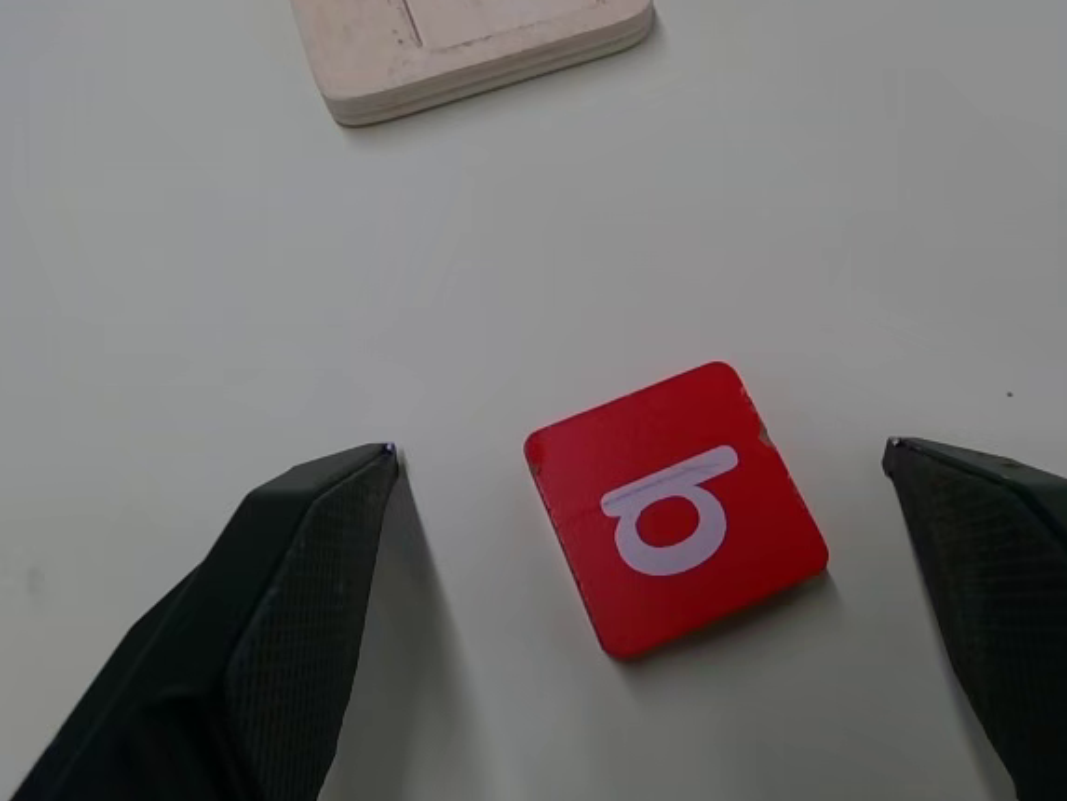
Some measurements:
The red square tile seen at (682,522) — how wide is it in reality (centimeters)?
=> 3.0 centimeters.
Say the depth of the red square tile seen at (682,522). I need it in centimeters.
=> 9.3 centimeters.
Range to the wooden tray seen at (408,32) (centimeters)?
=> 12.4 centimeters.
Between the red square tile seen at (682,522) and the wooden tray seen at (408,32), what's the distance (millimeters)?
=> 94 millimeters.
